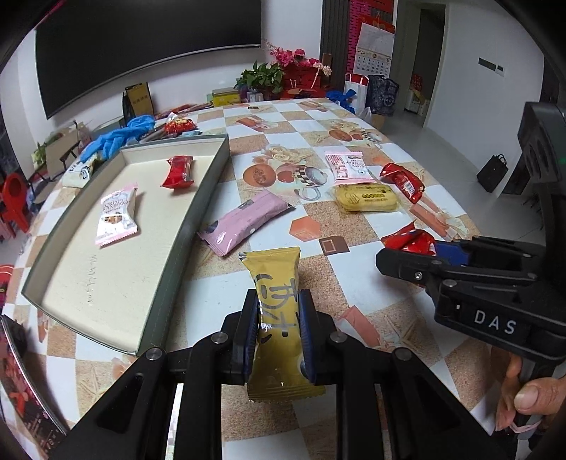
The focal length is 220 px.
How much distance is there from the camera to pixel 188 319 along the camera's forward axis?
0.146m

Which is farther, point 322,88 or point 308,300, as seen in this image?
point 322,88

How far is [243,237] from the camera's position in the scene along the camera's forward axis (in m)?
0.190

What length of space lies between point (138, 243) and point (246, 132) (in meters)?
0.263

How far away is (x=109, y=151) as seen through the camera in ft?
0.982

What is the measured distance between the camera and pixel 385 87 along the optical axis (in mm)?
1152

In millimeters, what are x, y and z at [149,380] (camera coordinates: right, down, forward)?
(-41, 45, 50)

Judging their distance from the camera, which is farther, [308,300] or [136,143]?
[136,143]

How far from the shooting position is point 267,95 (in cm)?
114.1

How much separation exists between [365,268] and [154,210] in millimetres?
227

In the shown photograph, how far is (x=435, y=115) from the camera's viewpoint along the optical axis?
1823mm

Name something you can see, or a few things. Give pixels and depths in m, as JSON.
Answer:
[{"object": "table", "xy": [318, 127], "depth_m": 0.369}]

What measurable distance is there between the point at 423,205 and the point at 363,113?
119.0 centimetres

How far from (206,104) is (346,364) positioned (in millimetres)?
1568

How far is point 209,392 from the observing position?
0.166ft

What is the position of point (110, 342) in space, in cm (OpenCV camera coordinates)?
(-13.4, 8.1, 12.2)

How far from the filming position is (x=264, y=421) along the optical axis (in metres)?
0.102

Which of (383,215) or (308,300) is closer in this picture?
(308,300)
